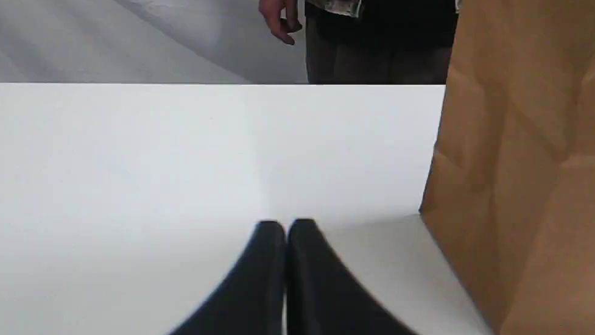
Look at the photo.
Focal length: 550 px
- Depth estimate for the point at (389,265), please. Answer in a sentence.
- The depth is 412 mm.
- How far away does the point at (369,226) sit from the point where this was shot? Answer in a sentence.
- That's 452 mm.
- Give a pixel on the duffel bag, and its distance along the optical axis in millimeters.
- I can't find the duffel bag in this picture.
